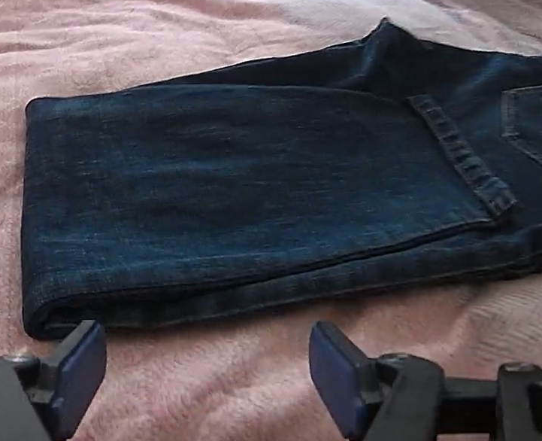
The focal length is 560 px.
Depth reading at the spot at (77, 59)? Tell me briefly.
Depth: 42.8 centimetres.
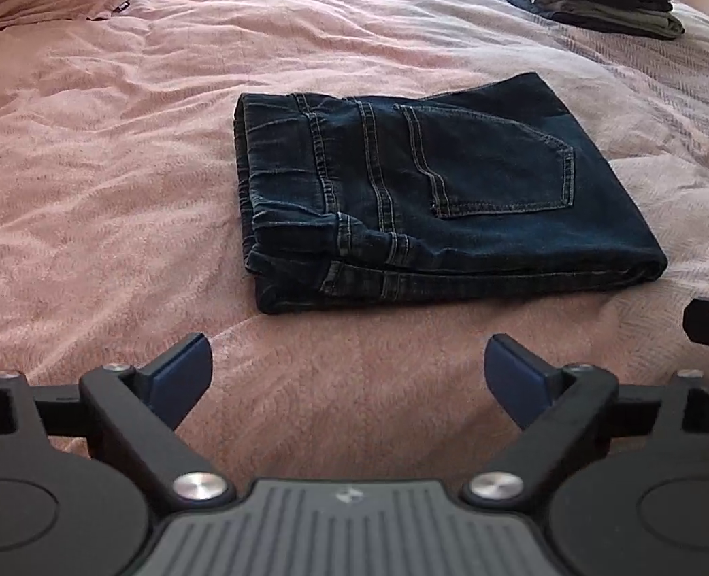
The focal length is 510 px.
Depth reading at the spot at (250, 466)? Tell me briefly.
Depth: 23.8 centimetres.
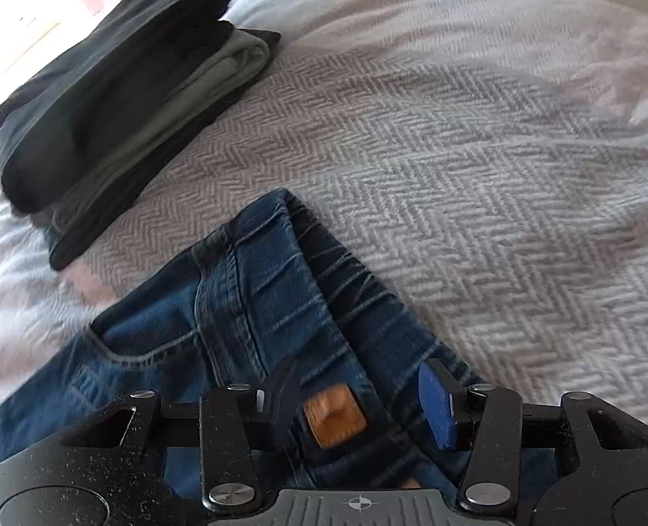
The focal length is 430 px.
Depth reading at the spot at (598, 410)? Tell me briefly.
Depth: 7.6 centimetres.
